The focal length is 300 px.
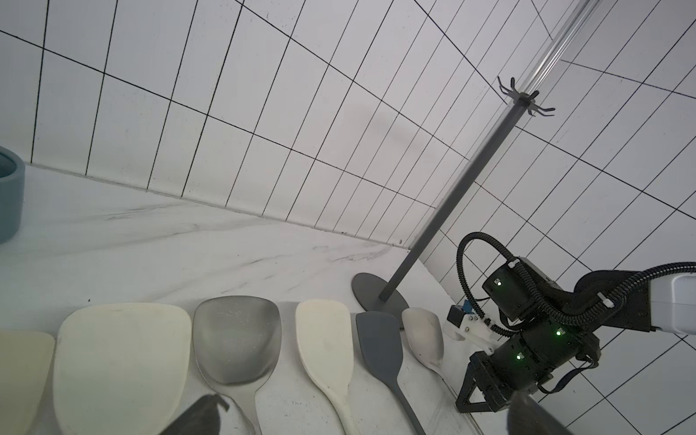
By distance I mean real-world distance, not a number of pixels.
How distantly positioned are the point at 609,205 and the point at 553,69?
35.0 cm

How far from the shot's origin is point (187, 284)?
0.37 meters

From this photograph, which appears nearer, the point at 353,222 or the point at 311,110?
the point at 311,110

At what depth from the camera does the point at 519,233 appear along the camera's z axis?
74.5 cm

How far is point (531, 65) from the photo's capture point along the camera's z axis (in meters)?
0.80

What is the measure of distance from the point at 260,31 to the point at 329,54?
0.393 ft

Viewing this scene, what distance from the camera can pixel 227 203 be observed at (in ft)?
1.95

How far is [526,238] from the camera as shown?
0.73m

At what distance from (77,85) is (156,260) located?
24.1 centimetres

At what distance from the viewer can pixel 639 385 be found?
53.4 cm

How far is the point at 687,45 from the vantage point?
0.58 meters

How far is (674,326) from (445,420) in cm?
28.7

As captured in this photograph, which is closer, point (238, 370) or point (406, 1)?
point (238, 370)

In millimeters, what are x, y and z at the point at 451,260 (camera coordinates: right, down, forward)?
(307, 121, 871)

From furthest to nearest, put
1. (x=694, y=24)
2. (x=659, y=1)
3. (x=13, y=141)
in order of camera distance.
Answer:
(x=659, y=1) > (x=694, y=24) > (x=13, y=141)

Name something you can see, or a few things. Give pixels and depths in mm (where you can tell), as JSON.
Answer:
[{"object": "kitchen utensil rack", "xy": [464, 185]}, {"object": "metal spatula", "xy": [421, 337], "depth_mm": 539}]

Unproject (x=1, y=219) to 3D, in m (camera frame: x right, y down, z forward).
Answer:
(-0.320, 0.002, 0.280)

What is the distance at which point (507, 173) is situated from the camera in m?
0.80
